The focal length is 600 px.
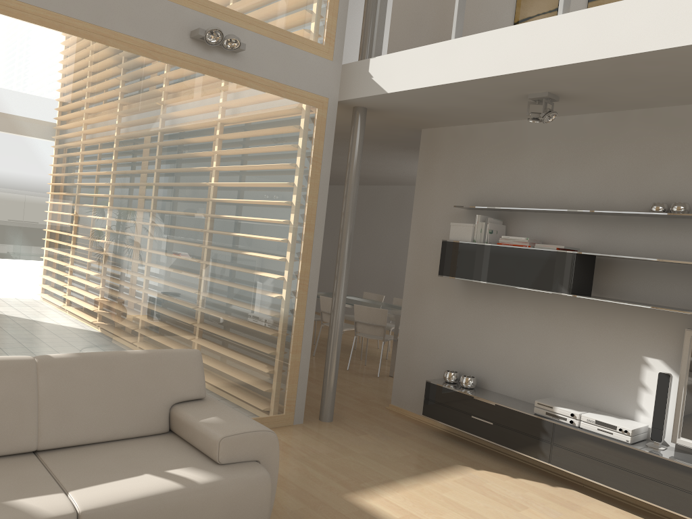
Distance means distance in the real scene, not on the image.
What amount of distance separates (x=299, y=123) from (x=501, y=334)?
2.36 metres

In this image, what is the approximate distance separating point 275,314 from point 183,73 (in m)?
1.91

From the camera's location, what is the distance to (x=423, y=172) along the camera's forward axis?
223 inches

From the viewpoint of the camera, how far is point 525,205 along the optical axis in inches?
190

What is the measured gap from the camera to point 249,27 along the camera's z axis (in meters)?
4.34

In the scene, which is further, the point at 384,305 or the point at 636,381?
the point at 384,305

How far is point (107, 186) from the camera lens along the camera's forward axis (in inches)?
149

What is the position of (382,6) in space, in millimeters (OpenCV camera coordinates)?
(291, -1997, 4728)

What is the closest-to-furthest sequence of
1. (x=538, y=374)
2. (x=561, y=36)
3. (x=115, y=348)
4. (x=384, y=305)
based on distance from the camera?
(x=561, y=36) < (x=115, y=348) < (x=538, y=374) < (x=384, y=305)

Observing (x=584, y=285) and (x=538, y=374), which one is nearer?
(x=584, y=285)

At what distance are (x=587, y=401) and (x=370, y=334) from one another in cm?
323

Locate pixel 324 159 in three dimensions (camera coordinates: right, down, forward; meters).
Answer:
(-0.18, -0.82, 4.91)

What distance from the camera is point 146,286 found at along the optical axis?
403 cm

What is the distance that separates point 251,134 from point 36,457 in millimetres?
2602

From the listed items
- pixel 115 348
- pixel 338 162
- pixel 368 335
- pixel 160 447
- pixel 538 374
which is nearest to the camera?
pixel 160 447

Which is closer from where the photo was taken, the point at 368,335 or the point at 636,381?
the point at 636,381

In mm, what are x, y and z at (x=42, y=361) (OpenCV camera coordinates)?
(-1460, 490, 2888)

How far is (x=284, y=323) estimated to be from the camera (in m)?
4.80

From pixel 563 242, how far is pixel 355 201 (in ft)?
5.59

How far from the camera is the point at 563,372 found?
449 cm

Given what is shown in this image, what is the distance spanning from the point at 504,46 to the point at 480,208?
1.52m

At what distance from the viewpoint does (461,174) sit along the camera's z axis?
17.5 feet

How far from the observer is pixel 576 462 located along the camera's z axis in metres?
4.06
